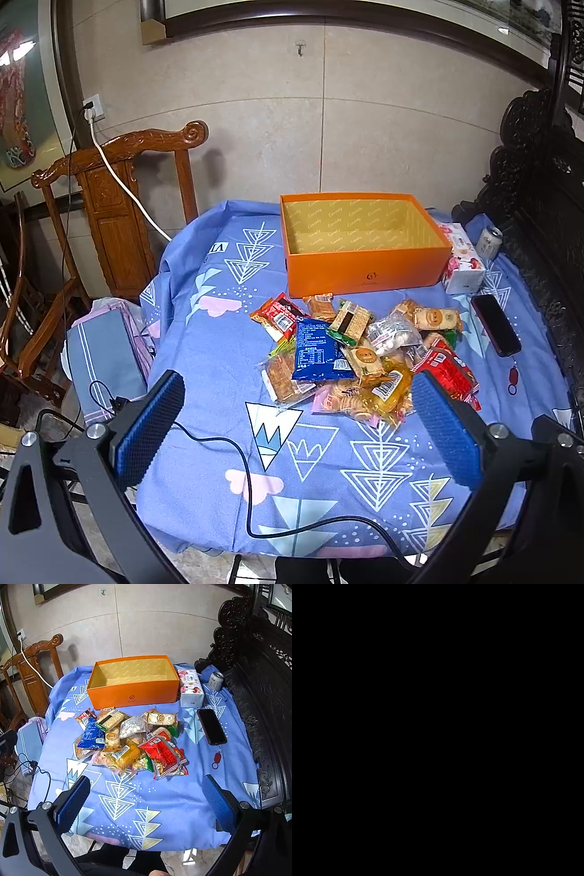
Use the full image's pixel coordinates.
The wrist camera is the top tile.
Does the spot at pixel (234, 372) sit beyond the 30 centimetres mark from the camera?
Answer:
Yes
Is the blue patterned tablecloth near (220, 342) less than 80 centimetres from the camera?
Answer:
Yes
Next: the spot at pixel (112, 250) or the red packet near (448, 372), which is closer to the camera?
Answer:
Going with the red packet near (448, 372).
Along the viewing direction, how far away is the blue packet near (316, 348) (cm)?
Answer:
That's 40.2 centimetres.
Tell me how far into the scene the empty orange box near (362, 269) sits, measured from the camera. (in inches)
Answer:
Maybe 20.3 inches.
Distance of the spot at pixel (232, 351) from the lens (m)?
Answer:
0.484 metres from the camera.
